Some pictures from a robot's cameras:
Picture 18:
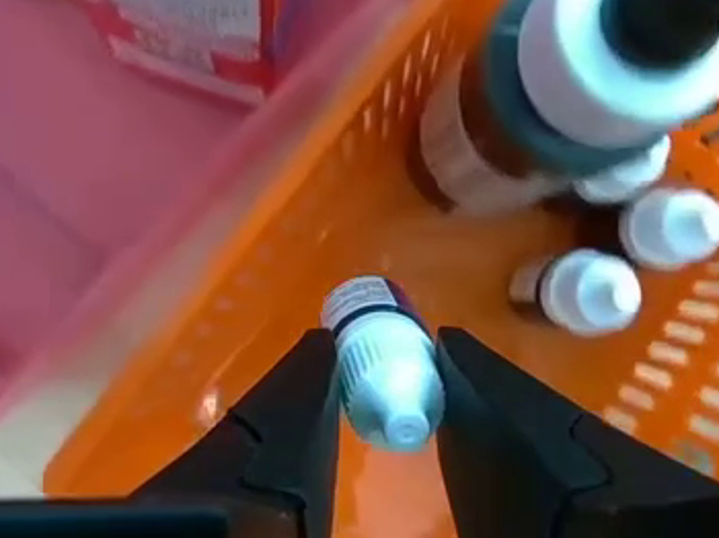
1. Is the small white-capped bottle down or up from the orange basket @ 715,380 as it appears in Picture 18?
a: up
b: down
a
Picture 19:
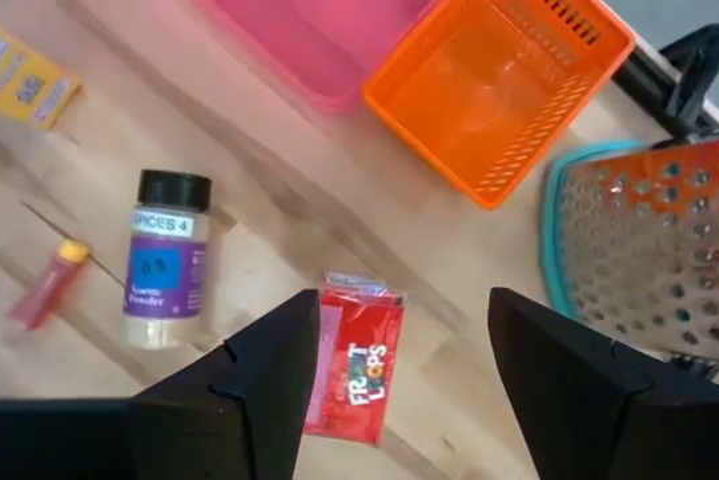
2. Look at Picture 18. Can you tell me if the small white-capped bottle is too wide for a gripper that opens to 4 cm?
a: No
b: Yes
a
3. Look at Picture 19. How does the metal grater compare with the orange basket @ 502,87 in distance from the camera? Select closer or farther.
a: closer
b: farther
a
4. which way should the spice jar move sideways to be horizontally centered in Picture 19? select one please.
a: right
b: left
a
